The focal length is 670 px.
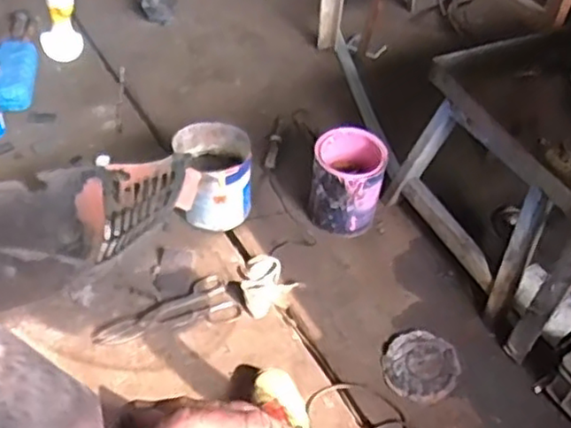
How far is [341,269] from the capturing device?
146.6 centimetres

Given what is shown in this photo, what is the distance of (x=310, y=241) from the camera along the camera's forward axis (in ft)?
4.928

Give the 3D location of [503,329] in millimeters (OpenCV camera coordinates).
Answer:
(446, 237, 1368)

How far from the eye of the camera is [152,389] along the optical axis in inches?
50.08

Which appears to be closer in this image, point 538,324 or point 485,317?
point 538,324

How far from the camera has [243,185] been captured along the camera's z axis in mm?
1455

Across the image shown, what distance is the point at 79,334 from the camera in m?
1.318

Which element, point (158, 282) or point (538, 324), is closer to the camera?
point (538, 324)

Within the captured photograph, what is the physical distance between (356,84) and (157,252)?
2.455ft

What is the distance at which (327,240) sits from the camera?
1.506 meters

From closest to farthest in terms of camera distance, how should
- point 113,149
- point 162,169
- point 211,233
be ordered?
point 162,169, point 211,233, point 113,149

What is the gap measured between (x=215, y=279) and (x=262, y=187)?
27.2 centimetres

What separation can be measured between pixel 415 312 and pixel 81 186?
2.444ft

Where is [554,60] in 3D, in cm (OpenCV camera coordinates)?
(53.6, -30.6, 132.7)

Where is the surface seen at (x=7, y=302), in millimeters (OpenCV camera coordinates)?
(-527, 169, 1296)

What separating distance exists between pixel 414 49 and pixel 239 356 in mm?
988

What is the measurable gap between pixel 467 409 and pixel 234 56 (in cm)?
116.3

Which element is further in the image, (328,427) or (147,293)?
(147,293)

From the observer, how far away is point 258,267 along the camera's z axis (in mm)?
1441

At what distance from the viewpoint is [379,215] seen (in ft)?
5.167

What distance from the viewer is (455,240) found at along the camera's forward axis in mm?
1419

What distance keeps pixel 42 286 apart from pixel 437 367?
764mm

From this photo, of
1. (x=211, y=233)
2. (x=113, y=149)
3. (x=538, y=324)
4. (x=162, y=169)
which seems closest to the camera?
(x=538, y=324)
